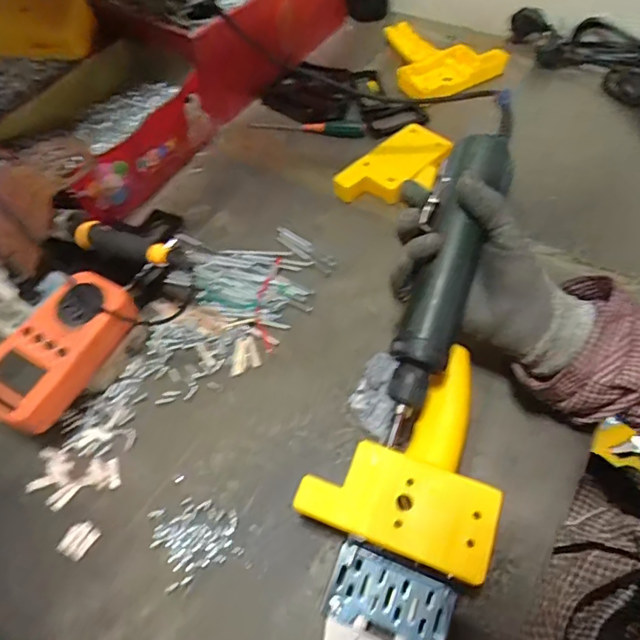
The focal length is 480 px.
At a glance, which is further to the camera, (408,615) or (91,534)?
(91,534)

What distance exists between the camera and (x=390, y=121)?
0.580 meters

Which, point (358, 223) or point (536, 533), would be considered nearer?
point (536, 533)

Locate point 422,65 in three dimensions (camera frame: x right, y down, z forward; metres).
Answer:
(0.133, -0.332, 0.624)

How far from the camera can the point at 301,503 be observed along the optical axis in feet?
1.047

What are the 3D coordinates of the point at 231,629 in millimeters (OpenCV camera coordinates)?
(-59, 208, 322)

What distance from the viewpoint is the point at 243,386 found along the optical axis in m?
0.416

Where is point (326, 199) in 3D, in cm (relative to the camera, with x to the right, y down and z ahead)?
(0.7, -13.2, 52.2)

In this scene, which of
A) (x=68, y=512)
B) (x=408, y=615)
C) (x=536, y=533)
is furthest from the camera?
(x=68, y=512)

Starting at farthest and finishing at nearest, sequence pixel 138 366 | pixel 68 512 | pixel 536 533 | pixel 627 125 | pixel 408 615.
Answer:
pixel 627 125, pixel 138 366, pixel 68 512, pixel 536 533, pixel 408 615

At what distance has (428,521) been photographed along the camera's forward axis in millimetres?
308

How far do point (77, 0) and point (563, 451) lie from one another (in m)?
0.672

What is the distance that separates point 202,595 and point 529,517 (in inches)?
9.23

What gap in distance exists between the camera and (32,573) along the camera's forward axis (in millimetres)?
349

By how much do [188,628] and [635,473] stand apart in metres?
0.484

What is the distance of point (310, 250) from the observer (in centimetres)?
48.4

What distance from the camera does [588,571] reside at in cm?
42.2

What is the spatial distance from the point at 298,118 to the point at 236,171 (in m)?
0.127

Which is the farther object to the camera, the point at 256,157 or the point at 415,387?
the point at 256,157

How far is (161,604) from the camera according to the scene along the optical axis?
330 millimetres

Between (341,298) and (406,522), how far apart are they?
0.217 m

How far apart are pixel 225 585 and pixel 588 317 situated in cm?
32.2

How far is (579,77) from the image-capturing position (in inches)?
22.81
